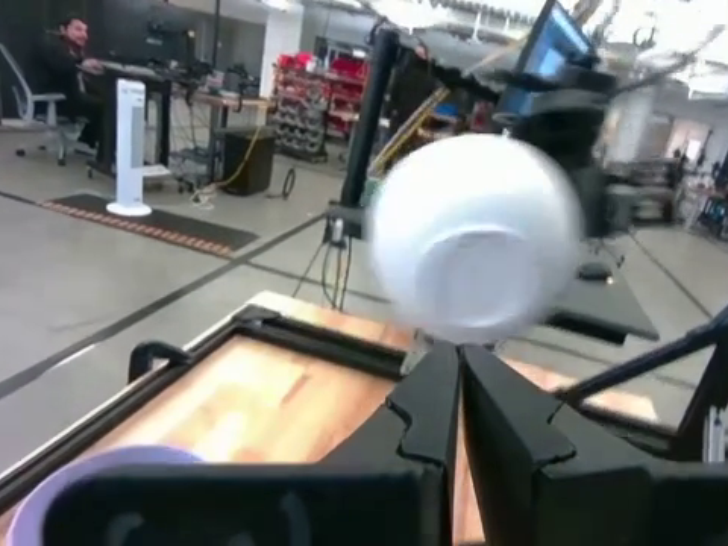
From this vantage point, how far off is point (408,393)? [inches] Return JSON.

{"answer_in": 3.0}

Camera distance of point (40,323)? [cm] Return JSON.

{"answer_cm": 244.4}

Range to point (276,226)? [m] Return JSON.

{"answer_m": 4.334}

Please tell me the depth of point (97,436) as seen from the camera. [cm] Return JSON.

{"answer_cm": 57.5}

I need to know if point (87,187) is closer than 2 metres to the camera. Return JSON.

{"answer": false}

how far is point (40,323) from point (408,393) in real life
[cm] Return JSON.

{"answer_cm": 281.8}

